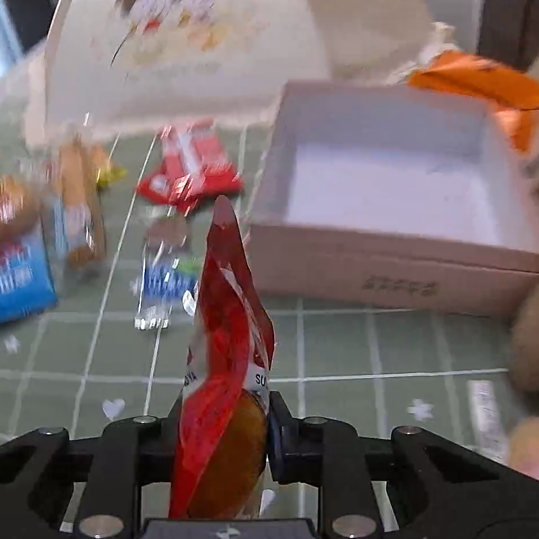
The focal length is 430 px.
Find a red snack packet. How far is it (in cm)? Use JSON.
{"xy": [196, 169], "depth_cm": 35.7}
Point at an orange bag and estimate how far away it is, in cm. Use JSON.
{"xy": [522, 101], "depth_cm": 29.4}
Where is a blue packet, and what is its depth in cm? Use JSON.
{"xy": [20, 288], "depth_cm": 30.7}
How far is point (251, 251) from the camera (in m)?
0.256
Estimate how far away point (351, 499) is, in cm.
6.3
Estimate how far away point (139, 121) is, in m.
0.448
